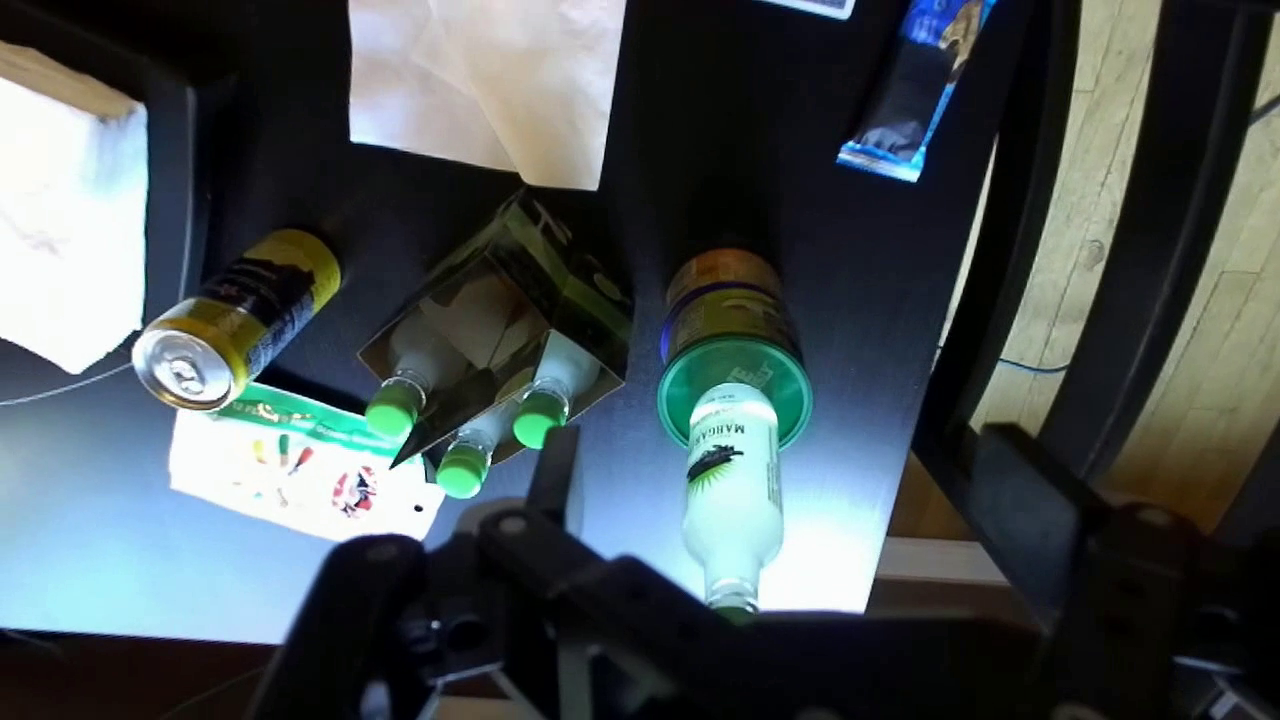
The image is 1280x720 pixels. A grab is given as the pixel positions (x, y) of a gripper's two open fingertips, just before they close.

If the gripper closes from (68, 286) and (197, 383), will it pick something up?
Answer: No

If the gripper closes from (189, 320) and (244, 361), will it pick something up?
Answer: No

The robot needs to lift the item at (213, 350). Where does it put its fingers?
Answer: [[158, 293], [272, 386]]

